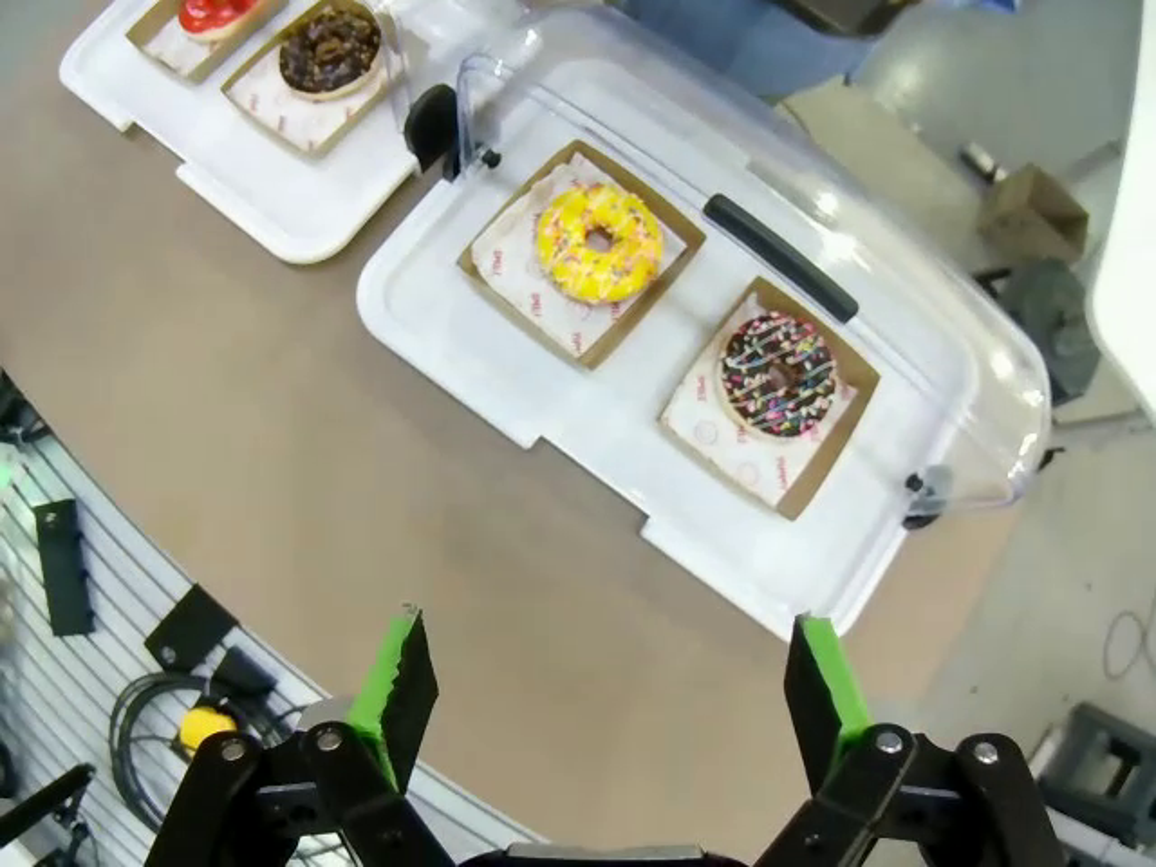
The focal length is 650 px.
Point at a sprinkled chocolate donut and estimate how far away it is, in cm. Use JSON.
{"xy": [777, 365], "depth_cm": 47.4}
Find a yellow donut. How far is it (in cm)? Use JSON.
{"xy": [591, 275], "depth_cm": 46.1}
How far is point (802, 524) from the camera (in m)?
0.492
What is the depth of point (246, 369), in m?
0.465
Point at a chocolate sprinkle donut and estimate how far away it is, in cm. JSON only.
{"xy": [335, 46], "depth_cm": 45.8}
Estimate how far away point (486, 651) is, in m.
0.466
